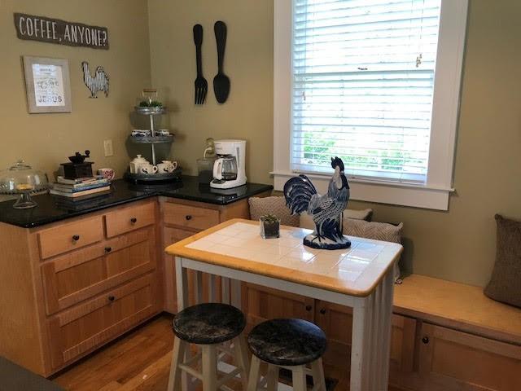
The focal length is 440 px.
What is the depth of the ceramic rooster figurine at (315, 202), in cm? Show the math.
Edge pixels: (332, 157), (331, 249)
Physical size ≈ 37.0 cm
Size in pixels = √((332 - 331)² + (249 - 157)²) = 92 px
Depth = focal length × physical size / size in pixels = 440 × 37.0 / 92 = 177.0 cm
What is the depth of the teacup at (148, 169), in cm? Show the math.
Edge pixels: (140, 166), (158, 170)
Physical size ≈ 12.2 cm
Size in pixels = √((158 - 140)² + (170 - 166)²) = 18 px
Depth = focal length × physical size / size in pixels = 440 × 12.2 / 18 = 298.2 cm
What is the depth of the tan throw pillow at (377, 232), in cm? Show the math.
Edge pixels: (343, 228), (402, 233)
Physical size ≈ 31.7 cm
Size in pixels = √((402 - 343)² + (233 - 228)²) = 59 px
Depth = focal length × physical size / size in pixels = 440 × 31.7 / 59 = 236.4 cm
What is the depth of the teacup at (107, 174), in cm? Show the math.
Edge pixels: (98, 169), (115, 176)
Physical size ≈ 11.9 cm
Size in pixels = √((115 - 98)² + (176 - 169)²) = 18 px
Depth = focal length × physical size / size in pixels = 440 × 11.9 / 18 = 290.9 cm
